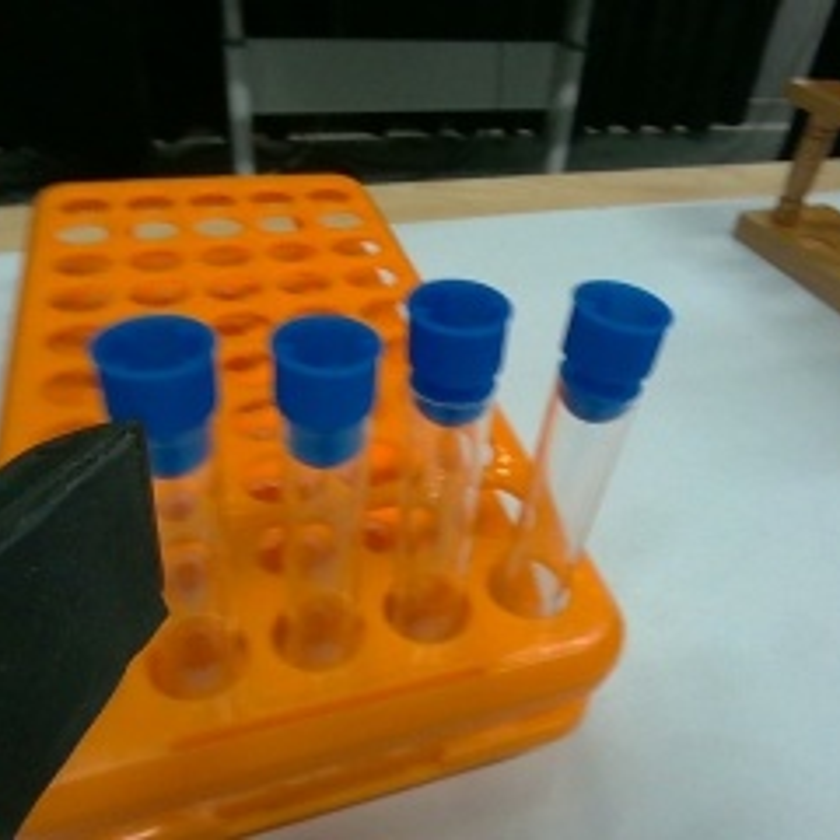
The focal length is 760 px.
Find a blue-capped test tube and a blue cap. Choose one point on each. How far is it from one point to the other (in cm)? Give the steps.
Blue-capped test tube: at (621, 316), depth: about 12.3 cm
Blue cap: at (152, 351), depth: about 10.4 cm
Difference across the image: about 6.8 cm
Depth difference = 12.3 - 10.4 = 1.9 cm
Distance = sqrt(difference across the image^2 + depth difference^2) = sqrt(6.8^2 + 1.9^2) = 7.1 cm
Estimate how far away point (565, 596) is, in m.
0.16
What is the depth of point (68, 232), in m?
0.26
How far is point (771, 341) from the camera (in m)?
0.35
